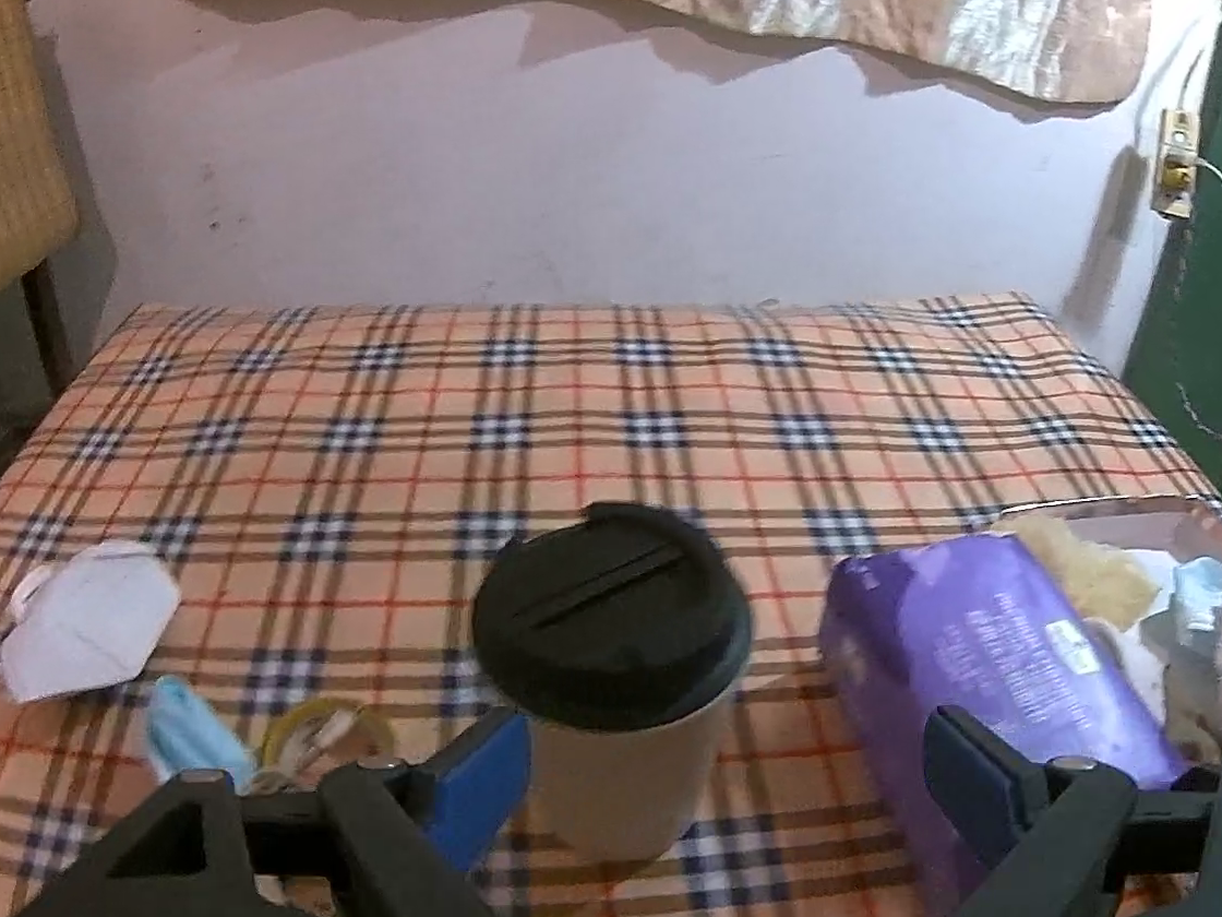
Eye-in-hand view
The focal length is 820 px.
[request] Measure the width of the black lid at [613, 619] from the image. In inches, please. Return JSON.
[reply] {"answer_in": 3.0}
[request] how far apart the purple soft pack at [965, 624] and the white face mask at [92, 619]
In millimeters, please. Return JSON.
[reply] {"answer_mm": 382}
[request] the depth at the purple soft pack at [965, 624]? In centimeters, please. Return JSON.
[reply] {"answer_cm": 30.6}
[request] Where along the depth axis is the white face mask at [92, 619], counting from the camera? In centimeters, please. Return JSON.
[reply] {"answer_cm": 28.8}
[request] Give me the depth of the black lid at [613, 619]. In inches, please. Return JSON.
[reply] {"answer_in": 9.0}
